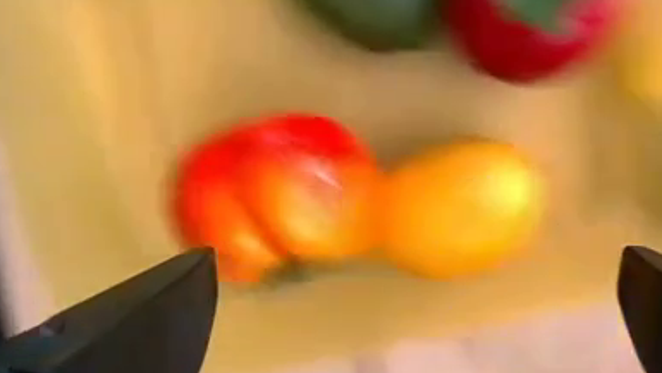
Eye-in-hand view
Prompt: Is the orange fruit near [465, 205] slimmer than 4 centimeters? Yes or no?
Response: no

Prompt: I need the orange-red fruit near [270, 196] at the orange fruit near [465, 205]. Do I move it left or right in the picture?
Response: right

